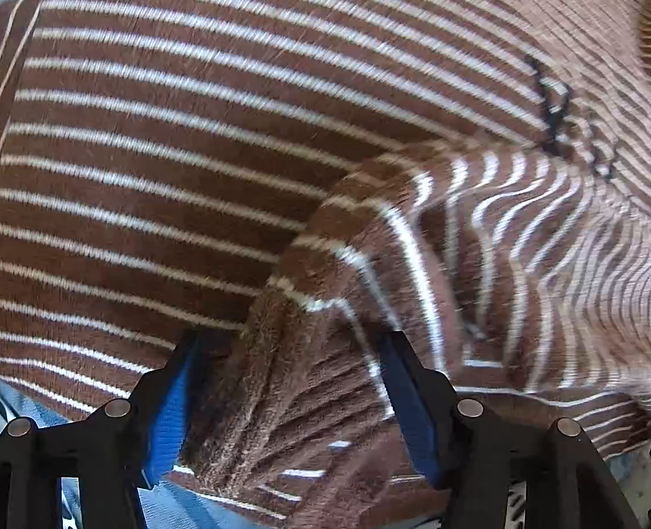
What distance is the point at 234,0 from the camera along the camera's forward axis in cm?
11.3

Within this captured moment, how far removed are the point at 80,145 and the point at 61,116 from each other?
17 millimetres

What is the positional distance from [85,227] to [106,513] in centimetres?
11.3

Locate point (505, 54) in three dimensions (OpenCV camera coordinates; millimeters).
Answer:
(97, -106, 144)

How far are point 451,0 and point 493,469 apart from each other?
0.19 meters

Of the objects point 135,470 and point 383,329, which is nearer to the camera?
point 135,470

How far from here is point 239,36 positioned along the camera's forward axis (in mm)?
117

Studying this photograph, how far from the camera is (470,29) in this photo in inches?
5.46

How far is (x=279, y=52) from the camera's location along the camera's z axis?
0.398 ft

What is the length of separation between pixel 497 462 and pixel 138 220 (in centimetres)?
13.3

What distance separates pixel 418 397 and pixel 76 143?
5.78 inches

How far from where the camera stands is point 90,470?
0.139 ft

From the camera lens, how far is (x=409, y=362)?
0.09m

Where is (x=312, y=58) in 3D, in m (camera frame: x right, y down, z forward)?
(-0.004, -0.082, 0.124)

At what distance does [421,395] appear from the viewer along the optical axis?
0.08 m

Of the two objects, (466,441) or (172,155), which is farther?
(172,155)

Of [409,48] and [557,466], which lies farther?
[409,48]

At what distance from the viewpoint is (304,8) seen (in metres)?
0.12

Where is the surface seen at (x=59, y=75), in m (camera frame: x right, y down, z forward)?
(-0.111, -0.078, 0.102)

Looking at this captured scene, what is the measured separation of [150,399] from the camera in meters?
0.07

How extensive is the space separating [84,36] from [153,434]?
153 mm
